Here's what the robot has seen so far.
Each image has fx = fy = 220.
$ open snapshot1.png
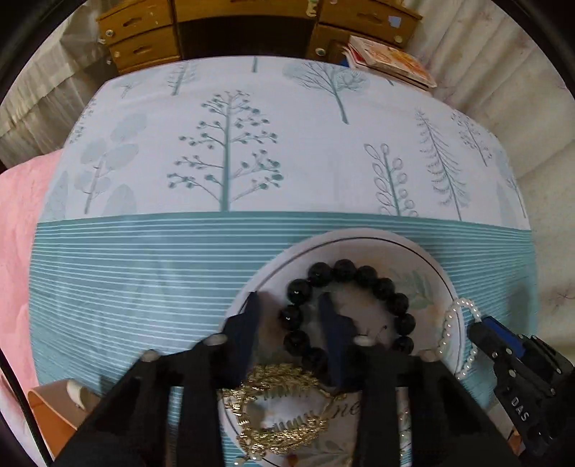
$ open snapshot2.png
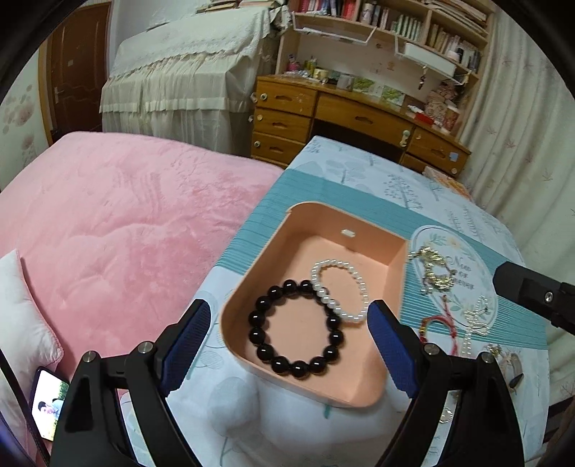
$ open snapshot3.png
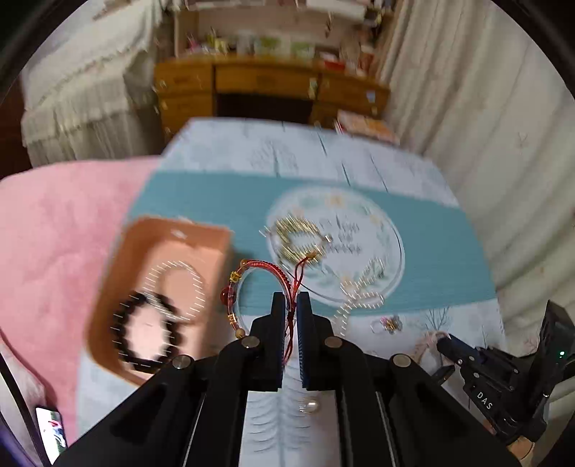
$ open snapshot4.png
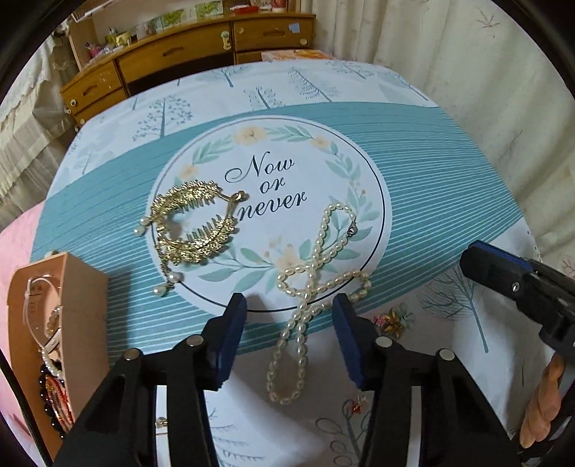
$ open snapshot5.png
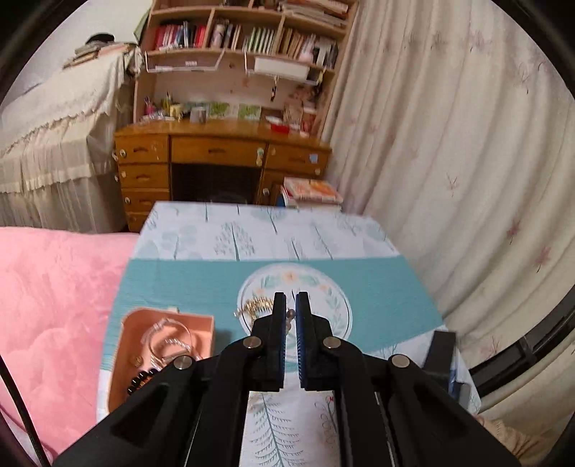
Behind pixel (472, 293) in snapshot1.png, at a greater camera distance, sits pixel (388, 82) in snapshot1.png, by 5.6 centimeters.
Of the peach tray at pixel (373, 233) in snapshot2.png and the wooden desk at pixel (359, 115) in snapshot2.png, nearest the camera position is the peach tray.
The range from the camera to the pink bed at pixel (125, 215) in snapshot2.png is 41.6 centimeters.
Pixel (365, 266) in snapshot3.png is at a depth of 27.8 centimeters.
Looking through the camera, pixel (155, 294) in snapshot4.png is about 12.6 centimeters away.
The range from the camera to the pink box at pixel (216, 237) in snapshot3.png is 23.9 centimeters.
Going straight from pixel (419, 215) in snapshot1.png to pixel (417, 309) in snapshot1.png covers 7.5 centimeters.
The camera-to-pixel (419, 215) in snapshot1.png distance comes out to 15.7 centimeters.
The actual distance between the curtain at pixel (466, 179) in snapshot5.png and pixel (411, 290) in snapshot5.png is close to 33.1 centimeters.
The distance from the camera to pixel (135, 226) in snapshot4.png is 15.2 centimeters.
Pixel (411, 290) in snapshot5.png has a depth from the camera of 46.1 centimeters.
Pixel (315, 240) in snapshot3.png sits 29.1 centimeters from the camera.
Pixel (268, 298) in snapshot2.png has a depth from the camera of 19.0 centimeters.
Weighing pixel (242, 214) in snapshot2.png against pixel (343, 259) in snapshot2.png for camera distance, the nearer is pixel (343, 259) in snapshot2.png.
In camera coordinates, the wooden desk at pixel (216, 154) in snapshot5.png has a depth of 100.6 centimeters.
